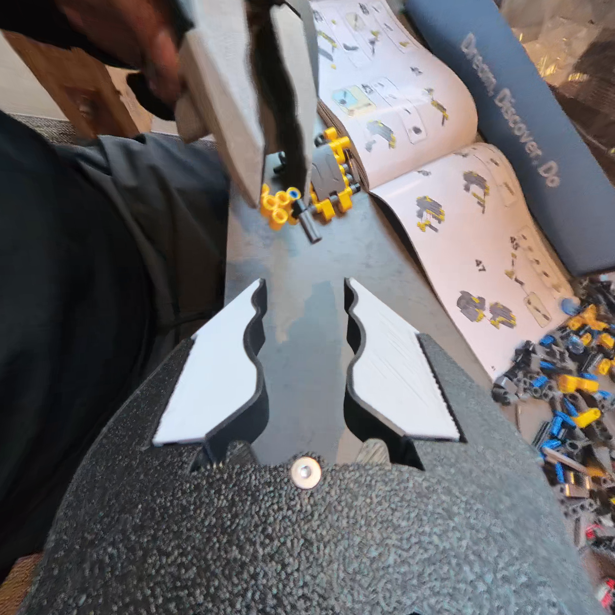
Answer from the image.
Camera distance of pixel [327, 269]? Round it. 0.19 m
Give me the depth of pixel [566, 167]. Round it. 0.21 m
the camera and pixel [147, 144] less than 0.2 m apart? no
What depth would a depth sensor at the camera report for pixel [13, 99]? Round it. 0.85 m
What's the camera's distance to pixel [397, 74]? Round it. 0.23 m
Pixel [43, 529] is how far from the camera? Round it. 0.19 m
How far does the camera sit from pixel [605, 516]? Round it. 0.20 m
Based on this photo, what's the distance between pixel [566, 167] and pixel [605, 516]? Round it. 0.27 m
